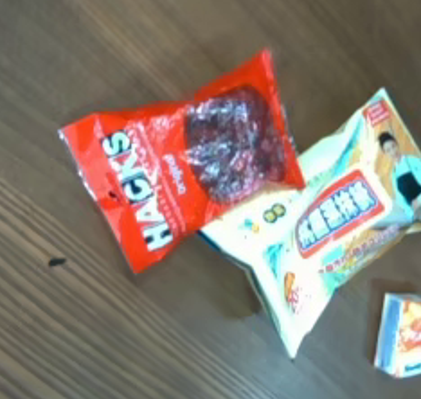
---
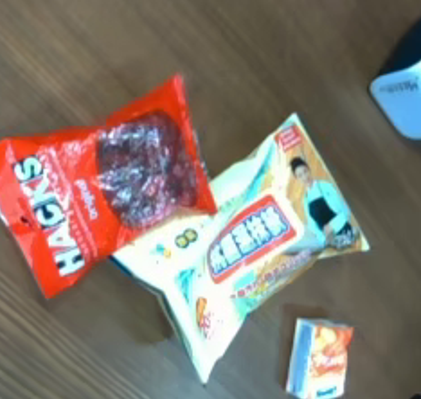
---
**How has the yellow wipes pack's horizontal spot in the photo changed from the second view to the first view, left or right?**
Right

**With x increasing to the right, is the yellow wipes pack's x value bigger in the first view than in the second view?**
Yes

